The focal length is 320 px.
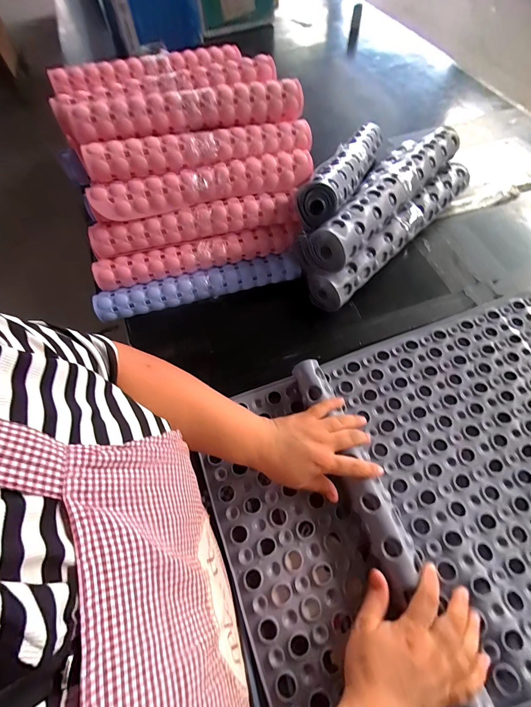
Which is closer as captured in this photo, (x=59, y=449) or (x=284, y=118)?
(x=59, y=449)

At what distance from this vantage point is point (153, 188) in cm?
50.5

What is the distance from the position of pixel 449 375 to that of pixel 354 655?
1.289ft

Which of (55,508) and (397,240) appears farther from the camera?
(397,240)

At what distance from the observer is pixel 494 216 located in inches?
28.18

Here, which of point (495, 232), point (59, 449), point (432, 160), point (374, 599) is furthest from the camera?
point (495, 232)

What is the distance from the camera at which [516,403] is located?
49.7cm

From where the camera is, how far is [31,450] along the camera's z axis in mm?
184

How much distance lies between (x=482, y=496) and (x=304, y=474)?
0.25 m

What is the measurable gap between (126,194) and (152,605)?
523 millimetres

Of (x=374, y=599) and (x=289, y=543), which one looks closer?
(x=374, y=599)

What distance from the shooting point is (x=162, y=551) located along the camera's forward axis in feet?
0.71

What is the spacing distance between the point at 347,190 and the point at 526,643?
65.3 cm

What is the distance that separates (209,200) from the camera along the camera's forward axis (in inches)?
21.33

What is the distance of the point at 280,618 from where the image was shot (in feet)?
1.27

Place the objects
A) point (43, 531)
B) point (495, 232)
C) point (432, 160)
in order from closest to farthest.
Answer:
1. point (43, 531)
2. point (432, 160)
3. point (495, 232)

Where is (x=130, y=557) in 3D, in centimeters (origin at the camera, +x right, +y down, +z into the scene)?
(-8.3, 12.6, 19.9)

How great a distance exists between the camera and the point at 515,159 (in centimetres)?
80.3

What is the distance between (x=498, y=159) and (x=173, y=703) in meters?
1.12

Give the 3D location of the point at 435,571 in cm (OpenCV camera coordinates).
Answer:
(19.7, 25.3, 37.5)

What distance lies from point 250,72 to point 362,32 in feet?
3.33

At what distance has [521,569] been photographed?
0.40m

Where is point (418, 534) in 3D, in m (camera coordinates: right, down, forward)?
(0.197, 0.233, 0.418)
